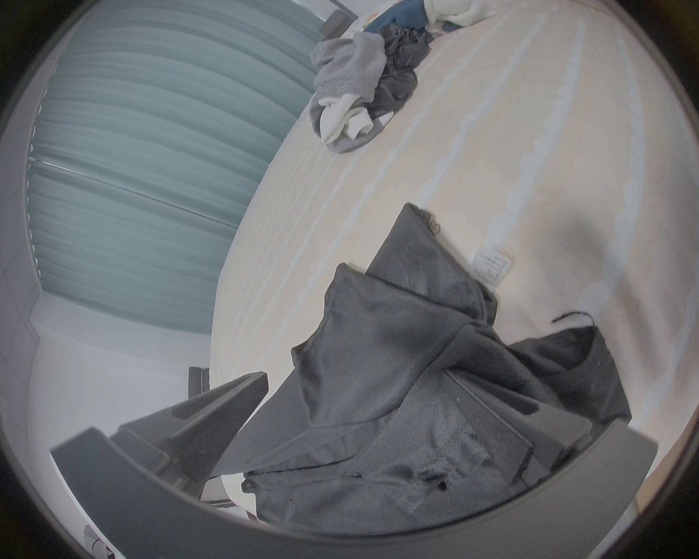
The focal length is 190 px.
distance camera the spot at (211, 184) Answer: 113.2 centimetres
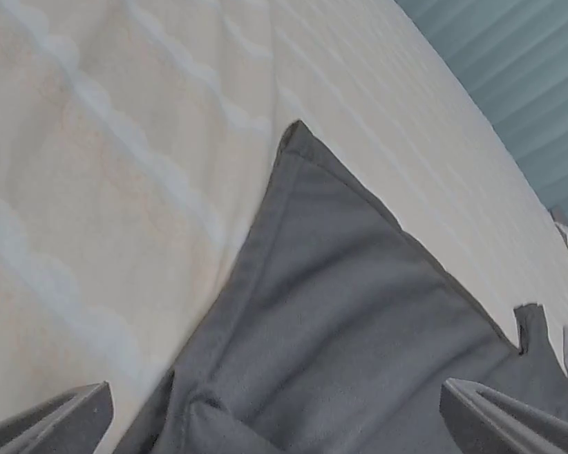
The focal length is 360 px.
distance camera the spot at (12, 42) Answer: 13.7 centimetres
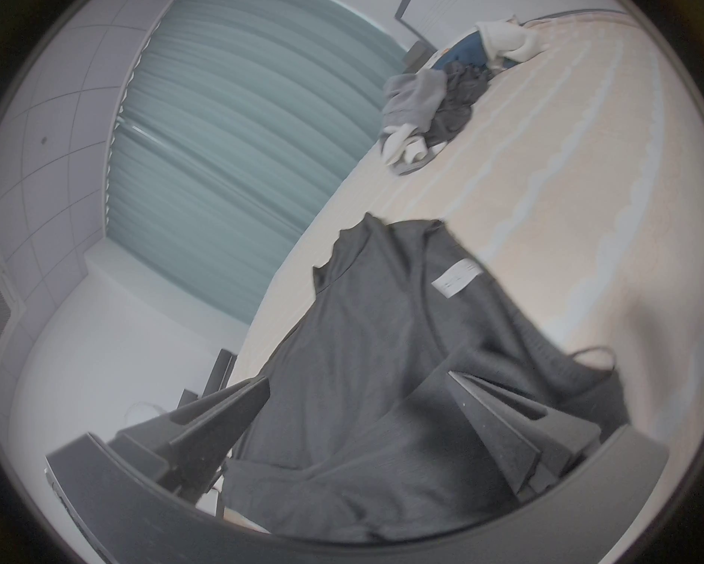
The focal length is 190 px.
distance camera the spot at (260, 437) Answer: 25.3 centimetres
